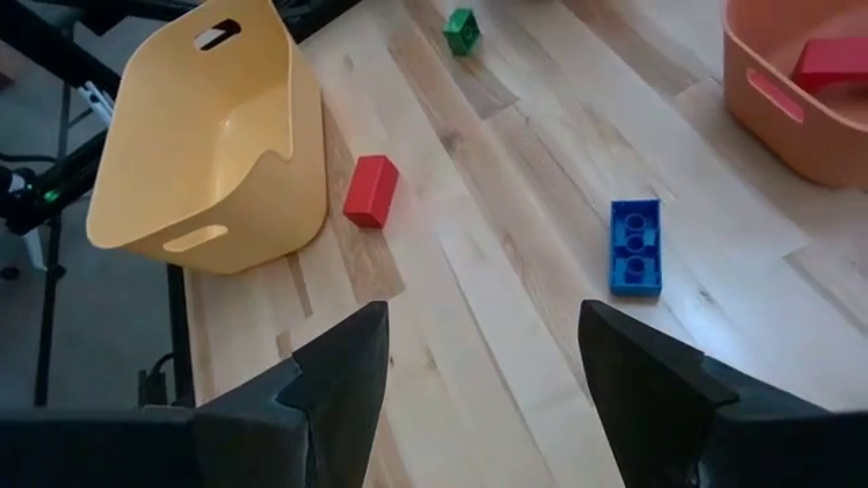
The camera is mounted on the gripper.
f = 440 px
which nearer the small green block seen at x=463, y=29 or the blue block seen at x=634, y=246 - the blue block
